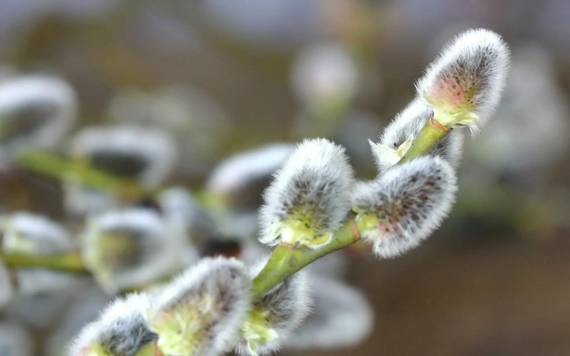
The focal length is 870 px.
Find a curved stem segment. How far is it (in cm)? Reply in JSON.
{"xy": [342, 237], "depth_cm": 11.2}
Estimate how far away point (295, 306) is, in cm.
11.4
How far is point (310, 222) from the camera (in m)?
0.112
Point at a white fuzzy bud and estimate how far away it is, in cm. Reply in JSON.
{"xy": [307, 195], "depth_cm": 11.1}
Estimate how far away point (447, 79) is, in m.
0.119
